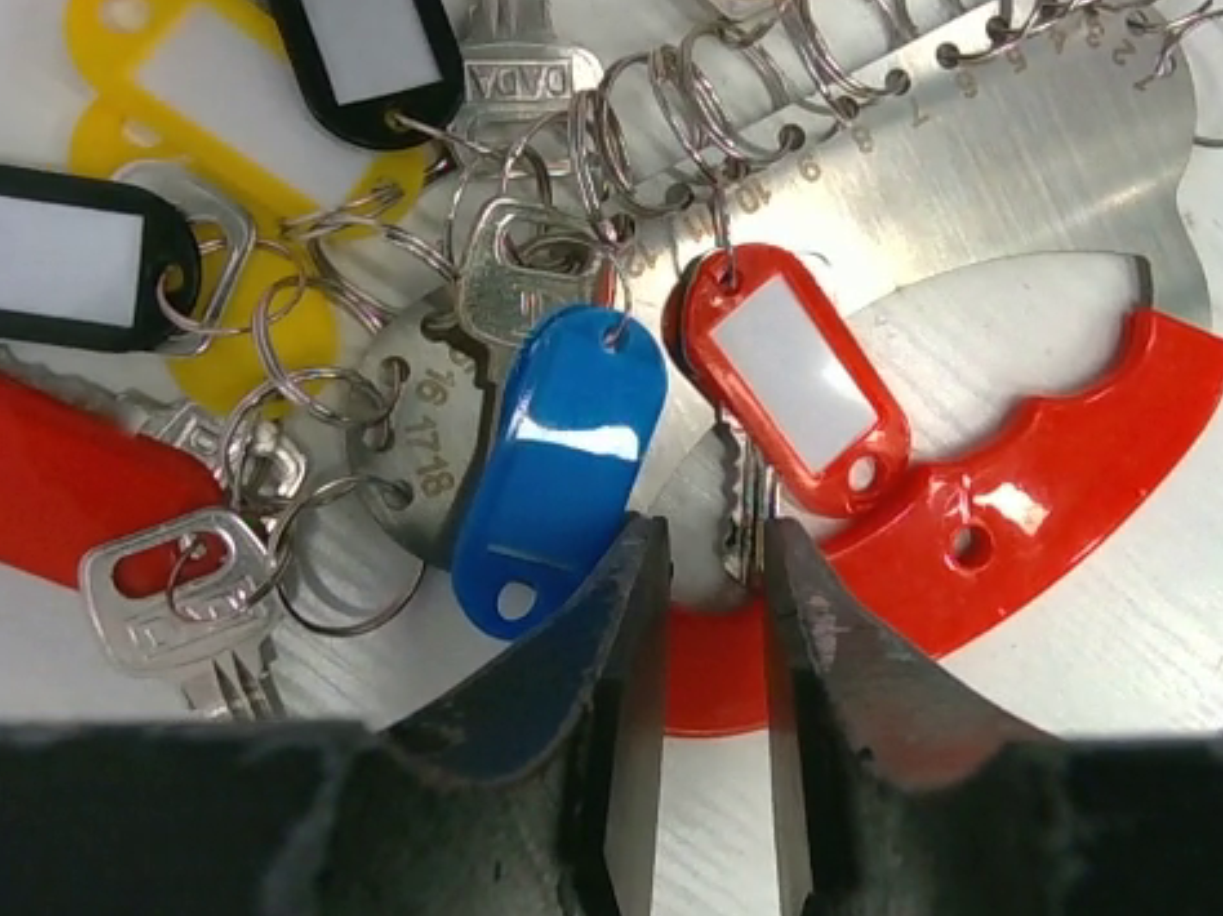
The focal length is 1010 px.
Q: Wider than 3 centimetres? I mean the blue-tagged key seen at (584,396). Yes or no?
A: no
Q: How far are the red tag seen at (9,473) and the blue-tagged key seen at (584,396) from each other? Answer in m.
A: 0.074 metres
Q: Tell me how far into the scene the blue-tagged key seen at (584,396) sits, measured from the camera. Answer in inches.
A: 5.6 inches
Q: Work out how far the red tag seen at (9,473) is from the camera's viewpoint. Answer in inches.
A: 5.1 inches
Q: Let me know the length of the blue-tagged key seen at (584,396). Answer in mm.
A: 48 millimetres
